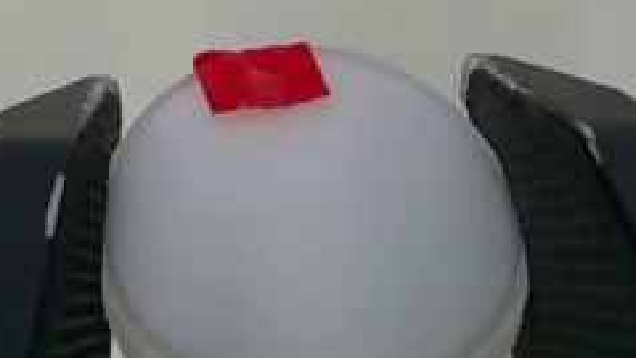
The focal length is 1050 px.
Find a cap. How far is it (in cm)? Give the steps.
Location: (314, 261)
Edges: (112, 326), (522, 254)
Size in the image = sqrt((522 - 112)^2 + (326 - 254)^2) = 416 px
Real size: about 3.3 cm
Distance from the camera = focal length * real size / size in the image = 1050 * 3.3 / 416 = 8.3 cm
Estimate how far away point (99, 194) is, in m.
0.085
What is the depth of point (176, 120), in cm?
9.0
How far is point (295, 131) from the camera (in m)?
0.086
